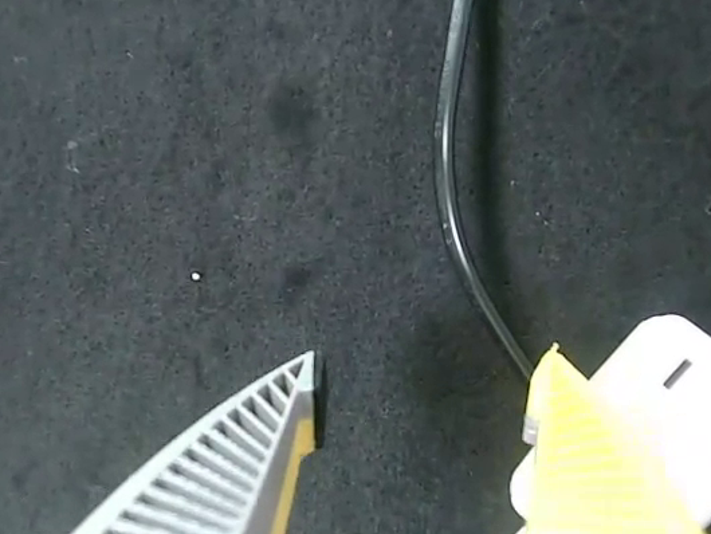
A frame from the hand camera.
camera to the black lead at (452, 191) distance pls
In centimetres, please. Answer in JSON.
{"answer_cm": 14.8}
distance camera the surface at (208, 310)
In centimetres, please. Answer in JSON.
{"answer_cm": 16.3}
How far off is the surface at (710, 269) from whoever took this picture, in centimetres? Answer in JSON.
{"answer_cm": 13.3}
Is the surface at (278, 137) or the surface at (497, 370) the nearer one? Answer in JSON.
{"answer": "surface at (497, 370)"}
Which one is farther, camera-wise: the surface at (314, 420) or the surface at (236, 297)? Answer in JSON.
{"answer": "surface at (236, 297)"}
What's the depth to the surface at (509, 63), in centimetres? Answer in JSON.
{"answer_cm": 15.1}
In three-dimensional space, how far apart are the black lead at (452, 191) and the surface at (208, 310), in centimetres? Answer in JSON.
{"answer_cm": 7.1}
